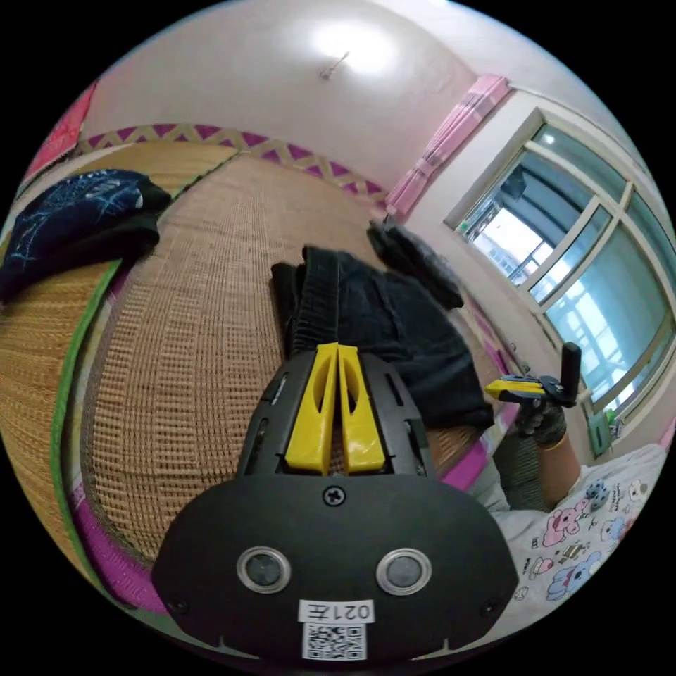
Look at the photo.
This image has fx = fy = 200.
Find a woven straw mat and give the pixel.
(190, 338)

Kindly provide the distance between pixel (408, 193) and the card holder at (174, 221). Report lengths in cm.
I don't see the card holder anywhere in the frame.

